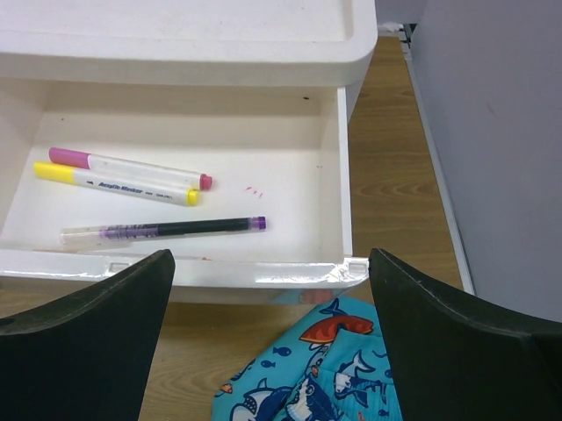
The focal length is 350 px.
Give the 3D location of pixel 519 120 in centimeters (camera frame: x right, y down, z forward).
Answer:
(27.0, -10.5, 39.1)

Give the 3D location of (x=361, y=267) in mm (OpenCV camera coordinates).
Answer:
(41, 29, 182)

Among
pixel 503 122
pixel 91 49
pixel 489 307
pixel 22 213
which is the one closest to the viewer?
pixel 489 307

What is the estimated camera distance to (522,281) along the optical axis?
394mm

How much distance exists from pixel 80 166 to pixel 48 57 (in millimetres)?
82

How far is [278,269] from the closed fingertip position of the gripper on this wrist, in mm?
31

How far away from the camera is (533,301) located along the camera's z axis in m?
0.378

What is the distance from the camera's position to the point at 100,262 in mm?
174

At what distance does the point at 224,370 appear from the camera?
35.7cm

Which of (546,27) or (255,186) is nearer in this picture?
(255,186)

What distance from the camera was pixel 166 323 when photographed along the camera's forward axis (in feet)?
1.222

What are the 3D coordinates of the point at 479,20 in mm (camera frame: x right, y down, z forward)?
(258, -253, 449)

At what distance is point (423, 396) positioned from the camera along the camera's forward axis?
0.303ft

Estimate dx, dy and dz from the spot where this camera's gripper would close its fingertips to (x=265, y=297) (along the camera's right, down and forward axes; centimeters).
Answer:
(-0.5, 3.4, 6.8)

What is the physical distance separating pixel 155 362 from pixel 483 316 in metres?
0.357

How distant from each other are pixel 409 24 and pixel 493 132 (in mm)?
303

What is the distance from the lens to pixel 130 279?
0.108 m

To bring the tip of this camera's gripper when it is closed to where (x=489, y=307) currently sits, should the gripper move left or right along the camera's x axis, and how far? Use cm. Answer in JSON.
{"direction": "right", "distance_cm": 5.7}

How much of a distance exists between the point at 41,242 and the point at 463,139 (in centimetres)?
51.2

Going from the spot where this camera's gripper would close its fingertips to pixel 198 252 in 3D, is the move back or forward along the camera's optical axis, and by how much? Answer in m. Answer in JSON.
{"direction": "forward", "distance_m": 0.094}

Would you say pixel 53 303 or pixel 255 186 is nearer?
pixel 53 303

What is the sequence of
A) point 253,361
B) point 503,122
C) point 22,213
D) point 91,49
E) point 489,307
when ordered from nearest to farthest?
1. point 489,307
2. point 91,49
3. point 22,213
4. point 253,361
5. point 503,122

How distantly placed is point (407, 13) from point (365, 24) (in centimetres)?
47.7

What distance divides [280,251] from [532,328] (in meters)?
0.191

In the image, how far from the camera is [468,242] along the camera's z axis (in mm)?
479

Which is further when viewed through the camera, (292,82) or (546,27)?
(546,27)

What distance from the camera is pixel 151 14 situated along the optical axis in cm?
22.3
